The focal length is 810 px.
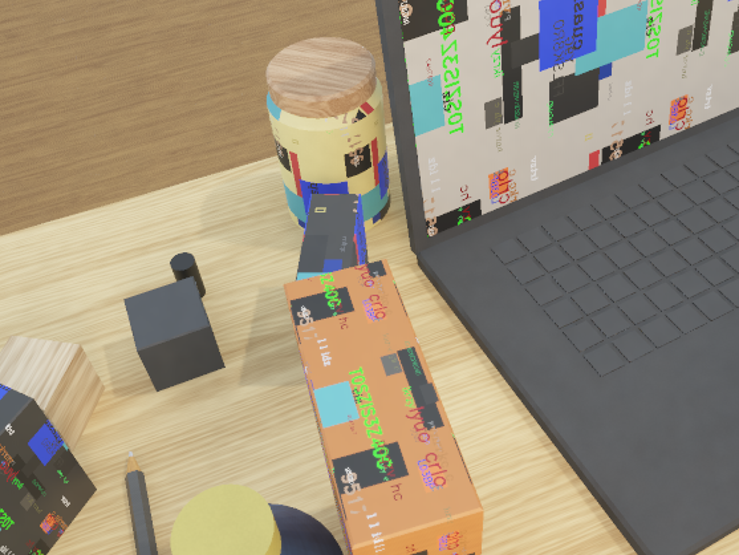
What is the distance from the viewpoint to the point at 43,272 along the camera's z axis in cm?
53.5

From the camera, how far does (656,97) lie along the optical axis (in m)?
0.521

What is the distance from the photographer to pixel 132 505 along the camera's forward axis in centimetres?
40.8

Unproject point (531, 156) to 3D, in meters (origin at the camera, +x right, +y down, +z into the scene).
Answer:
(0.101, -0.075, 0.501)

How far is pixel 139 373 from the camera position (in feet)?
1.554

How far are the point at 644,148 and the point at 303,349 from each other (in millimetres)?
368

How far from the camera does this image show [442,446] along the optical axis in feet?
0.759

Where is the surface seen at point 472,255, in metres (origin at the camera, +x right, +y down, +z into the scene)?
(0.064, -0.013, 0.499)

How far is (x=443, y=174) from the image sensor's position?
0.478 m

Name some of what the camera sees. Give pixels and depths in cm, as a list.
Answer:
- laptop [677,217]: 50.7 cm
- jar [329,125]: 46.2 cm
- cube [51,381]: 42.3 cm
- cap [187,268]: 48.6 cm

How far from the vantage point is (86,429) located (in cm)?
45.1

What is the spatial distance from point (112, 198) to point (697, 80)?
1.571 meters

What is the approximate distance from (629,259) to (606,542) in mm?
176

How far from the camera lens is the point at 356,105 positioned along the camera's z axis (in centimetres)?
46.1
